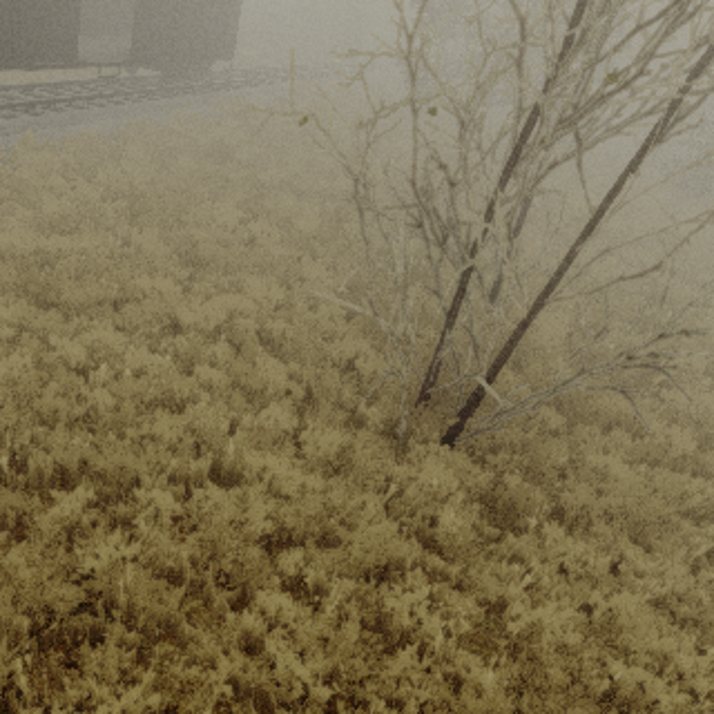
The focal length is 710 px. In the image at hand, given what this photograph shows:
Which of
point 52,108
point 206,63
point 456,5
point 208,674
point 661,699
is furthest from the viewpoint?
point 456,5

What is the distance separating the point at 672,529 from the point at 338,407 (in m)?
4.02

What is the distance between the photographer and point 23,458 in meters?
6.50

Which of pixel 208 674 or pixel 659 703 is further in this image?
pixel 659 703

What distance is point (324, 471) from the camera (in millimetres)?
7592

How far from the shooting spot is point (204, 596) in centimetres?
577

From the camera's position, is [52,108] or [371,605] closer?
[371,605]

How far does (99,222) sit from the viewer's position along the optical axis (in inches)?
497

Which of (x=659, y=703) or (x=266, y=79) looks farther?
(x=266, y=79)

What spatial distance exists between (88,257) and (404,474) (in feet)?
19.4

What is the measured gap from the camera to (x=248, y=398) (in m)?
8.55

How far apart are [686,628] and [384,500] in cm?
287

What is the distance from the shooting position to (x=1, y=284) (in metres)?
9.16

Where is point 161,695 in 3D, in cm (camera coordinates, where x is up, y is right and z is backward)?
(-234, -135, -458)

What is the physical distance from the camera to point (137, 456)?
274 inches

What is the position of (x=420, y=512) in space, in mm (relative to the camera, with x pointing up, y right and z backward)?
(-1610, 602, -7425)

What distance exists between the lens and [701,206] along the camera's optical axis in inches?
1205

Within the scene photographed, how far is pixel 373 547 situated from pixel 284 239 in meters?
9.13

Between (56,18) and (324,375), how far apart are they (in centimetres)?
1302

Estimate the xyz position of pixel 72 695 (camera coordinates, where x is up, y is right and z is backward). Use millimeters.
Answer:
(-2279, -1909, -4360)

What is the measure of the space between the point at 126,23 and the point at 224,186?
13077 millimetres

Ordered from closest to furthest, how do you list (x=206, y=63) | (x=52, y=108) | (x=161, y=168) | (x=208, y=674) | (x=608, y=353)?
(x=208, y=674) → (x=608, y=353) → (x=161, y=168) → (x=52, y=108) → (x=206, y=63)
